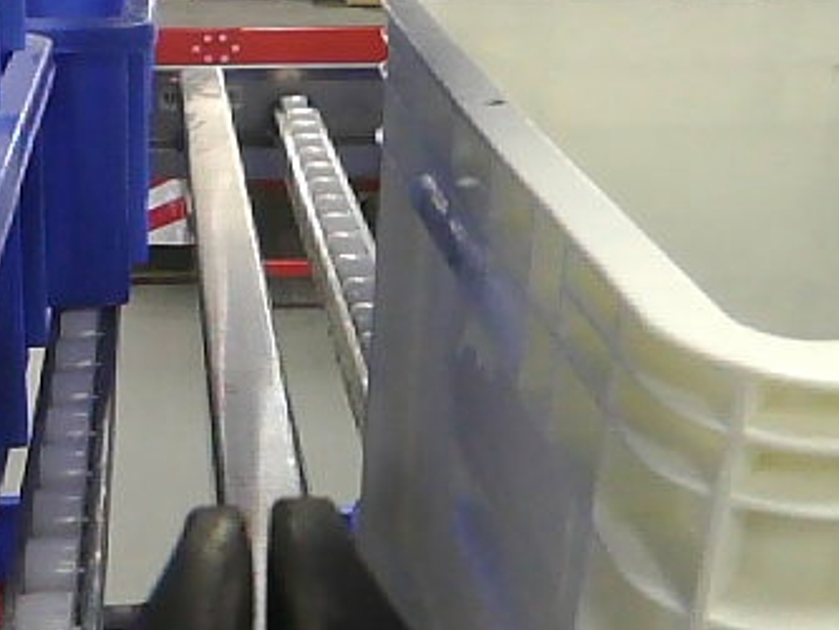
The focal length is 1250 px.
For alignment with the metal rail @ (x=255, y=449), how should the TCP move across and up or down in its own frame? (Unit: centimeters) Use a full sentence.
The in-plane displacement from the gripper axis to the metal rail @ (x=255, y=449) amounts to 0.7 cm right and 19.3 cm down.
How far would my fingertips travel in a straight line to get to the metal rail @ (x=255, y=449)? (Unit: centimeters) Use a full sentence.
The metal rail @ (x=255, y=449) lies roughly 41.6 cm from the fingertips.
